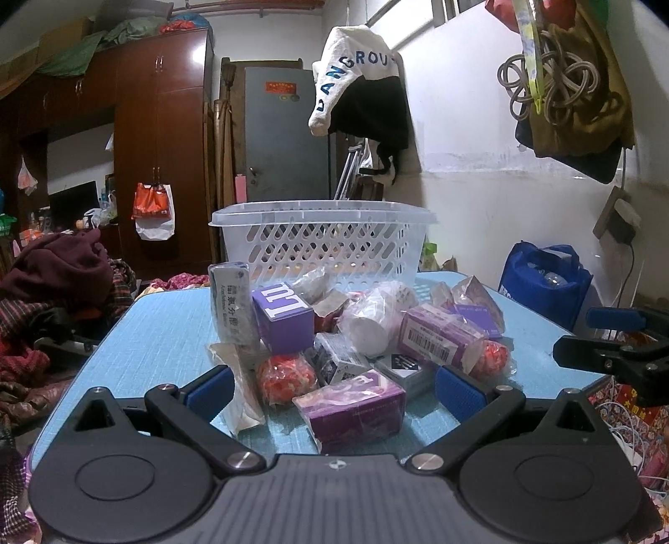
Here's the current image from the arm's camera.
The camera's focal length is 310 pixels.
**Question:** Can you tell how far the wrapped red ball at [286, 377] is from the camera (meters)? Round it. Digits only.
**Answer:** 0.22

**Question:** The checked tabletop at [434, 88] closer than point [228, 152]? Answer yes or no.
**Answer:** not in view

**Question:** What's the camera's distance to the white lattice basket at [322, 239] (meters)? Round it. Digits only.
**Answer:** 0.36

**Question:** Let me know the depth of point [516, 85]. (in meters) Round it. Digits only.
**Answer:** 0.48

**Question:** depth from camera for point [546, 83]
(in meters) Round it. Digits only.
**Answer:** 0.38

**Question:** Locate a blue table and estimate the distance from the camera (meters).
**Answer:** [146, 355], 0.29 m

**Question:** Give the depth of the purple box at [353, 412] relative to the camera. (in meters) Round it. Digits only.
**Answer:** 0.18

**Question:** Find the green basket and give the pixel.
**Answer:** no green basket in view

